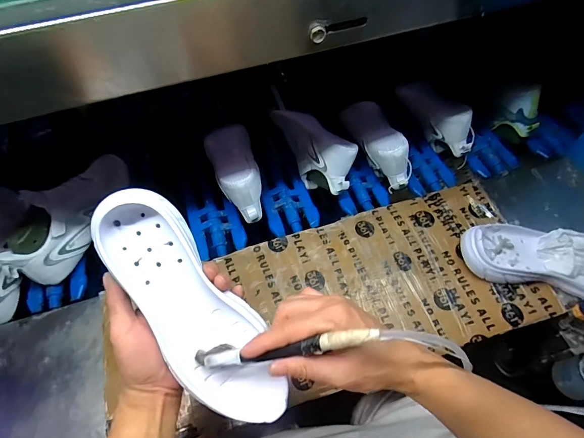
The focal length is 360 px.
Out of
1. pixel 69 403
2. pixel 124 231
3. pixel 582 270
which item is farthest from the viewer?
pixel 582 270

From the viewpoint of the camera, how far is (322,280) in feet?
1.833

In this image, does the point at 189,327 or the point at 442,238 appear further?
the point at 442,238

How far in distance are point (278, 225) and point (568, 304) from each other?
47.5 centimetres

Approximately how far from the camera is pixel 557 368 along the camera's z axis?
62.1 centimetres

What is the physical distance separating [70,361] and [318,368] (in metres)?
0.403

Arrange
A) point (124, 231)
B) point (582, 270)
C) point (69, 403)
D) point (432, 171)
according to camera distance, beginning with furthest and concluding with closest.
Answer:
point (432, 171), point (582, 270), point (69, 403), point (124, 231)

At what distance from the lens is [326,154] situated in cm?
63.5

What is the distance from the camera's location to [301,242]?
0.596 meters

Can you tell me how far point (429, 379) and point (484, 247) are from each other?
0.310 metres

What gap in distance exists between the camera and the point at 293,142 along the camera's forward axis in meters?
0.696

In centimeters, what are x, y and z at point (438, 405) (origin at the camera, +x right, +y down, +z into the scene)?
(12.6, 16.0, 30.9)

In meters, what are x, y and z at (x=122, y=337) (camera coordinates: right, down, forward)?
(-0.162, 0.113, 0.342)

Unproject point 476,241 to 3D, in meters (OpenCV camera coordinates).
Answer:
(0.280, 0.035, 0.545)

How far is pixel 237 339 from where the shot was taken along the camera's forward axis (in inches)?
14.62

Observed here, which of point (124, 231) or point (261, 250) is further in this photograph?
point (261, 250)

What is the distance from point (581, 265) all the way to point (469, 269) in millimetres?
156

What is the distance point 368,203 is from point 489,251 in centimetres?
21.7

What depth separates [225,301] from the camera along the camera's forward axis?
36.1 cm

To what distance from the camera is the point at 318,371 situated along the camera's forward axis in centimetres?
30.8

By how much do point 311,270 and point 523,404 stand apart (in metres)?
0.316

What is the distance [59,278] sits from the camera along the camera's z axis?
57.6cm
